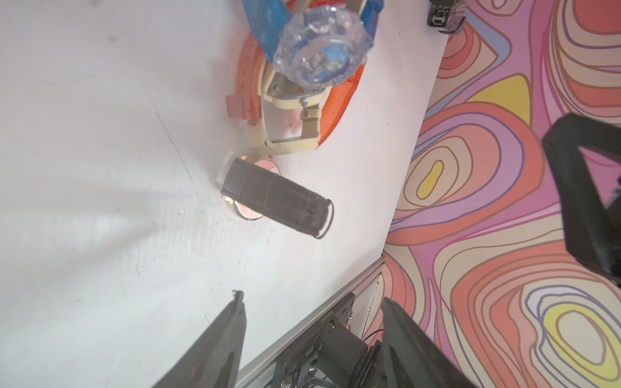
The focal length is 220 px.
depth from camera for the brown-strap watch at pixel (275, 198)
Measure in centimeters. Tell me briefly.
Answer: 9.6 cm, roughly.
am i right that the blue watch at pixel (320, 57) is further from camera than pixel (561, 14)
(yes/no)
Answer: no
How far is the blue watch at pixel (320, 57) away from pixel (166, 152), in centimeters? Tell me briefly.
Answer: About 7.9 cm, straight-line.
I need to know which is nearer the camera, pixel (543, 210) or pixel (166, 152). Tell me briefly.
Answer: Pixel (166, 152), I think.
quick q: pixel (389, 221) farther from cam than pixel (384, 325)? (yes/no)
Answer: yes
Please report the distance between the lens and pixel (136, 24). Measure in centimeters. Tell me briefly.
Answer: Maybe 7.9 cm.
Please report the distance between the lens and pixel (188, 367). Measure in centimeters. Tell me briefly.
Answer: About 6.2 cm from the camera.
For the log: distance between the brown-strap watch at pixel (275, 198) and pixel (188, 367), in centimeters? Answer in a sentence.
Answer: It's about 5.9 cm.
